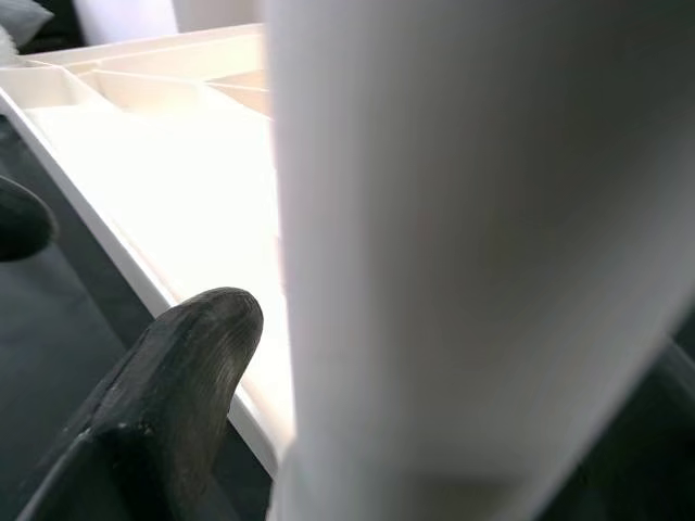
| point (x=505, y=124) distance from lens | 7.1 centimeters |
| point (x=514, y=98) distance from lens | 6.9 centimeters |
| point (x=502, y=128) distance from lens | 7.1 centimeters |
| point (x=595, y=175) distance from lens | 7.4 centimeters |
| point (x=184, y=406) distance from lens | 6.3 centimeters |
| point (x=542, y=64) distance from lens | 6.7 centimeters |
